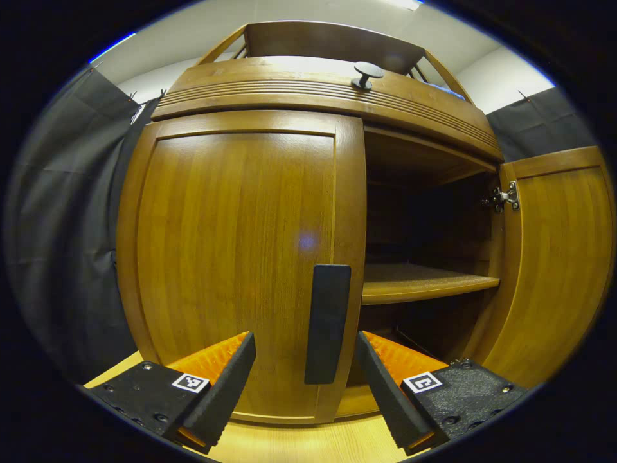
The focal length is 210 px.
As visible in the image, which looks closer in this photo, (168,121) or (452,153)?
(168,121)

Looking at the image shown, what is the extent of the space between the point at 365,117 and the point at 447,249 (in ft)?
1.18

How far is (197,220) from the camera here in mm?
165

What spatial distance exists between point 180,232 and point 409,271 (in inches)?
15.36

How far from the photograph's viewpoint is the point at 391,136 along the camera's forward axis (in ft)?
0.68

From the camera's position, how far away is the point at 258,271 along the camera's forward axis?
17.0 cm

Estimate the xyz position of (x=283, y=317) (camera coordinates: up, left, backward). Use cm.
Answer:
(-8.9, 2.3, -17.1)

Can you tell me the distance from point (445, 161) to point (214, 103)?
332 mm

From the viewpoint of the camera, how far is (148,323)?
152mm

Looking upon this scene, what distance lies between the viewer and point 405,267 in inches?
17.20

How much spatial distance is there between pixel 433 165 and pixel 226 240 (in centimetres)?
33.9

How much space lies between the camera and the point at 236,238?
16.9 cm

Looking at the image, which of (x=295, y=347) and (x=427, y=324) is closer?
(x=295, y=347)

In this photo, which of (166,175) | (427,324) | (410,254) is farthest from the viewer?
(410,254)

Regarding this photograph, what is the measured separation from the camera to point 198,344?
16.0 cm

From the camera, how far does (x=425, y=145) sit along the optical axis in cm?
21.4

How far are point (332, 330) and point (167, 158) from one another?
0.809ft

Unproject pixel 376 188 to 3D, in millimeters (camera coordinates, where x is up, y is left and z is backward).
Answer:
(136, -192, -543)

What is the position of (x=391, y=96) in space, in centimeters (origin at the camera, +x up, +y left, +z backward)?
(20.3, -10.9, -19.9)

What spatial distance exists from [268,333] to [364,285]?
14.0cm

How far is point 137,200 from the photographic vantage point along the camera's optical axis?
0.509 ft

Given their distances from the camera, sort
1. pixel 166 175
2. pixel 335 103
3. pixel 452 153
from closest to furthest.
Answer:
1. pixel 166 175
2. pixel 335 103
3. pixel 452 153
